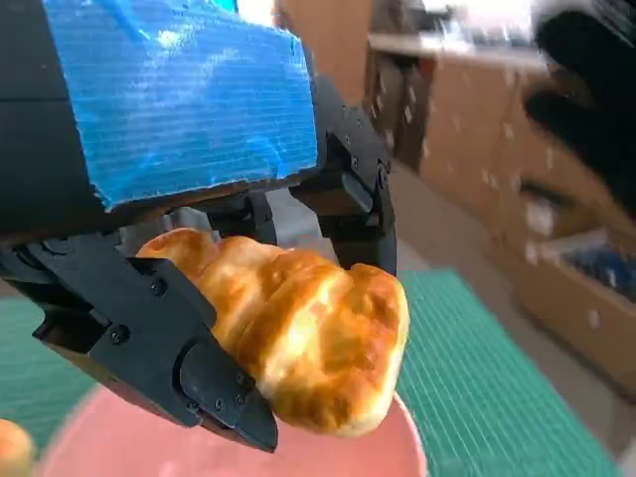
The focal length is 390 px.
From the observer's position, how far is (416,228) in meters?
1.897

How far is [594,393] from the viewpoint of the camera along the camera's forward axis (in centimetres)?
107.8

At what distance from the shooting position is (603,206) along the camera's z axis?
135.9cm

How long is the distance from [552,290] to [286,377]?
1.425m

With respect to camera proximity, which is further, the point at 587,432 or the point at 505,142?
the point at 505,142

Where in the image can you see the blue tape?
(184, 94)

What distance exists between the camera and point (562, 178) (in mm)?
1493

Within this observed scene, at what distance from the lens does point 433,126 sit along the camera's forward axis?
7.109ft

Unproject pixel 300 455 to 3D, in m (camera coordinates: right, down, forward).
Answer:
(-0.011, 0.153, 0.276)

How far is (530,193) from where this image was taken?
1.415 meters

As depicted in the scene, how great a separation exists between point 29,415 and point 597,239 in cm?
164.6

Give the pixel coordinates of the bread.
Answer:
[298,338]

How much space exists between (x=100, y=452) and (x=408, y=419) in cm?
17.4

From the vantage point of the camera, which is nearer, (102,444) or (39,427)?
(102,444)

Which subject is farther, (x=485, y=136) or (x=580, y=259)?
(x=485, y=136)

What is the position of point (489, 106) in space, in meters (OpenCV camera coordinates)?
(0.795, -0.617, 1.782)

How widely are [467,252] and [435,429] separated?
1.491 meters

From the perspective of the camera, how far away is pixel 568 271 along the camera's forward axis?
4.029 ft

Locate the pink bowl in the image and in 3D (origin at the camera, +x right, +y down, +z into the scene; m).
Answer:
(119,447), at (-0.116, 0.122, 0.227)

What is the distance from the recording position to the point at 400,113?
2423 mm
